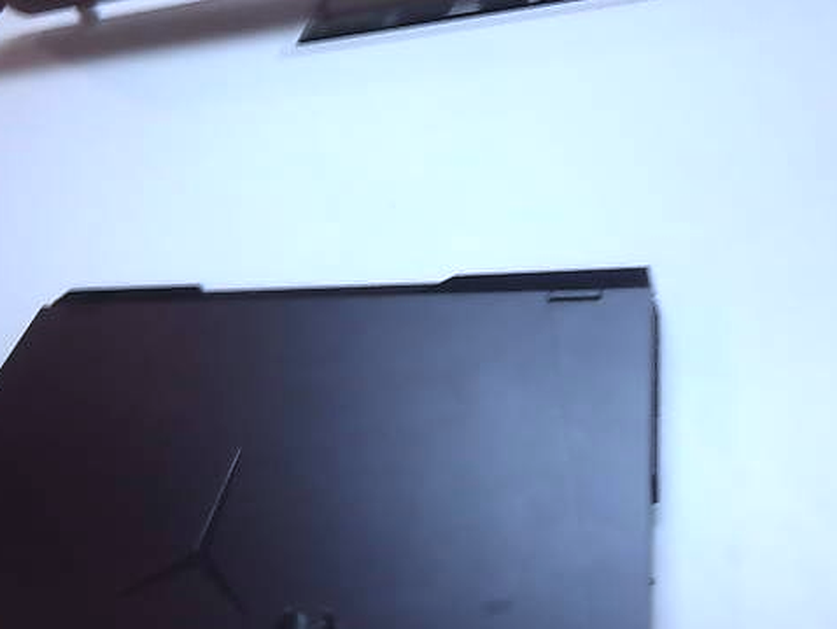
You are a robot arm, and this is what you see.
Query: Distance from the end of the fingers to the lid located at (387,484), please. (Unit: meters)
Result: Around 0.24 meters, I'd say.
